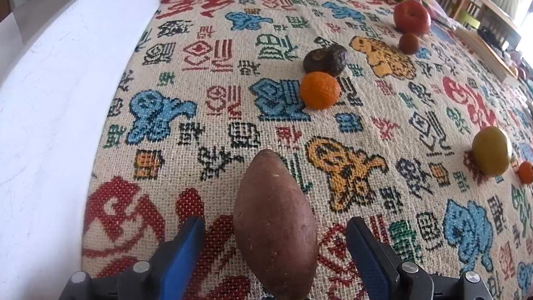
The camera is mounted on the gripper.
A hand sweeping in sideways from the right side of the frame would come level with which one first, the red apple or the dark wrinkled fruit near (325, 58)?
=> The red apple.
Would the reddish-brown sweet potato have a bigger row number than the mandarin near (320, 91) in an image array where row 0 is the top?
=> Yes.
If the red apple tows the mandarin near (320, 91) behind it, which way is the pair heading in the image, right or left?
=> Right.
Using screen coordinates where y increases downward, is the dy needed to move a cursor from the reddish-brown sweet potato to the small brown fruit near (409, 43) negative or positive?
=> Negative.
Drawing a vertical divider line midway between the mandarin near (320, 91) and the small brown fruit near (409, 43), which side of it is the mandarin near (320, 91) on, right or left?
=> Left.
If the reddish-brown sweet potato were pushed toward the left edge of the photo, would it get horizontally farther from the small brown fruit near (409, 43)?
=> Yes.
